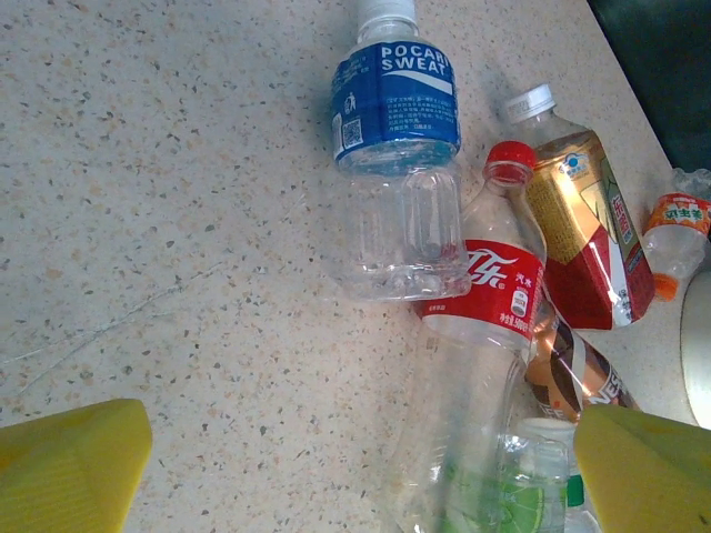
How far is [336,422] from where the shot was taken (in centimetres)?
22.4

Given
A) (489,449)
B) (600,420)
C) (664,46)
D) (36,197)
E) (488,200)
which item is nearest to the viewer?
(600,420)

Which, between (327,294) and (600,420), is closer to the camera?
(600,420)

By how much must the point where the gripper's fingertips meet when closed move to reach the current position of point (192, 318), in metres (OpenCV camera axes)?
(-0.071, -0.012, 0.093)

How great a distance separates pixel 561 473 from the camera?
0.858 ft

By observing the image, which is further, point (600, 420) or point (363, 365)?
point (363, 365)

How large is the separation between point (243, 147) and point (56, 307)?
0.341 ft

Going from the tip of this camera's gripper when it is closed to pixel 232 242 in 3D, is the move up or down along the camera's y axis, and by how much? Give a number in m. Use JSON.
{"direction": "up", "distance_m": 0.045}

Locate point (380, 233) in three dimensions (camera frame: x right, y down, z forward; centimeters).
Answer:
(1.2, -1.6, 21.5)

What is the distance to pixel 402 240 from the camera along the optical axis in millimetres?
204

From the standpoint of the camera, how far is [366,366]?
239 millimetres

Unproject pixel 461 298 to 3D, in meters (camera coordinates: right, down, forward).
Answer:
(0.056, 0.017, 0.228)

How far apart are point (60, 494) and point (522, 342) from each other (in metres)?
0.208

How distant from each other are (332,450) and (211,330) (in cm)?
9.0

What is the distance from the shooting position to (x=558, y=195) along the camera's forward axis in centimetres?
28.9

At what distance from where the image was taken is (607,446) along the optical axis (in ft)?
0.268

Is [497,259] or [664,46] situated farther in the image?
[664,46]

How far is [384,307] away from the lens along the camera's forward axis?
25.1 cm

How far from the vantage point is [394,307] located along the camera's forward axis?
25.5 centimetres

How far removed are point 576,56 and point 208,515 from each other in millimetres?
483

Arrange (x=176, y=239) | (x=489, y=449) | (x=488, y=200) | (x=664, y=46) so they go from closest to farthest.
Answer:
(x=176, y=239) < (x=489, y=449) < (x=488, y=200) < (x=664, y=46)

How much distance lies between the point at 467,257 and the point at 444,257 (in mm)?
24

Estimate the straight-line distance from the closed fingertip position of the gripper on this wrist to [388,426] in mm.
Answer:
163

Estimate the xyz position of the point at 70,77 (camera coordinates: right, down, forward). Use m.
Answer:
(-0.110, -0.073, 0.166)

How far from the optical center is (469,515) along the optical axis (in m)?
0.227

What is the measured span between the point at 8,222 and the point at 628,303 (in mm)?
351

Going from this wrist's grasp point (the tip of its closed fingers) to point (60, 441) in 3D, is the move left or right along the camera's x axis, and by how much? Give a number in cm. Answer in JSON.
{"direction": "left", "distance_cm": 5.0}
